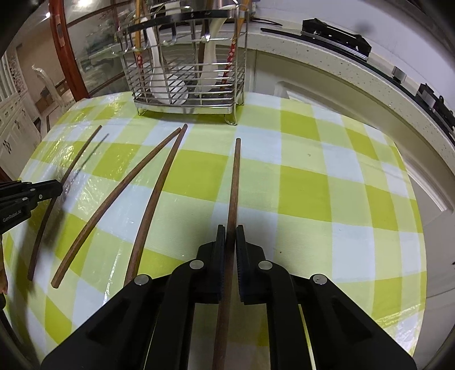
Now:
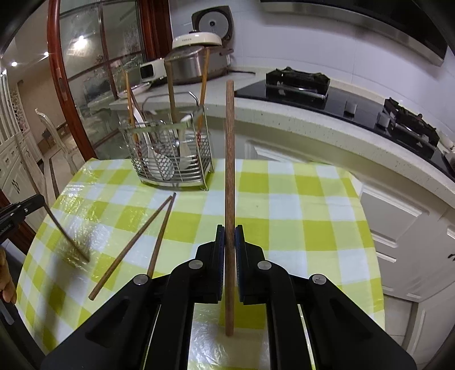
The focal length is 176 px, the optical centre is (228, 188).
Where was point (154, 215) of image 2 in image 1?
[151, 155]
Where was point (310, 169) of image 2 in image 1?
[359, 126]
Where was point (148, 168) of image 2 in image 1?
[151, 89]
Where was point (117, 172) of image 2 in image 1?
[109, 106]
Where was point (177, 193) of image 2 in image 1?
[189, 125]
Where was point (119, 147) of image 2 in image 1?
hidden
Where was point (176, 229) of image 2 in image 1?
[186, 176]
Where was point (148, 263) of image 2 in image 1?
[135, 233]
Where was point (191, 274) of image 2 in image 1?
on the gripper
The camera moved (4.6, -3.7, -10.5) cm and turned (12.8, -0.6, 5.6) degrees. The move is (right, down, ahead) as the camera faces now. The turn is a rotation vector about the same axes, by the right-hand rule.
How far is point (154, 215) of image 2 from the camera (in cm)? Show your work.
Same point in image 1: (151, 155)
Lens distortion: too large to triangulate
Estimated depth: about 30.0 cm
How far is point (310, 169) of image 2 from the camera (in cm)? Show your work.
Same point in image 1: (359, 126)
Lens distortion: too large to triangulate
Estimated depth: about 36.3 cm
